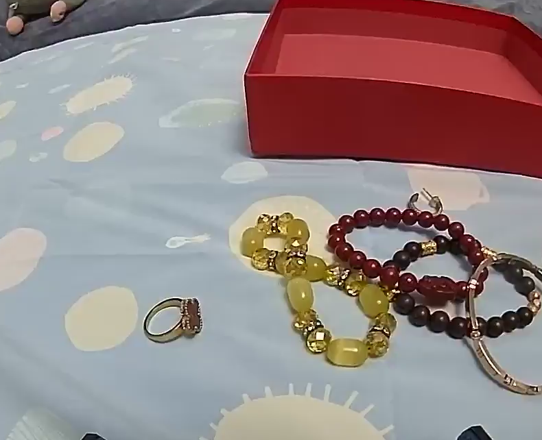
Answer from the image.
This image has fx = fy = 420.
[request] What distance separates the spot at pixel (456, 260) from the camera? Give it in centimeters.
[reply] About 17.7 centimeters
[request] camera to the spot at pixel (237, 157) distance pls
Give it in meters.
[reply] About 0.241 meters
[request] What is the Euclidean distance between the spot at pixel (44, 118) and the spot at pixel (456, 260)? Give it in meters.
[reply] About 0.330 meters
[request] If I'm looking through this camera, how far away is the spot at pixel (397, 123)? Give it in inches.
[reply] About 8.4 inches
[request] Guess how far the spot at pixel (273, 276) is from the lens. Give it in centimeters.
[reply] About 17.4 centimeters
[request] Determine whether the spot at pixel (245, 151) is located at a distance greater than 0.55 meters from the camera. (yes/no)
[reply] No
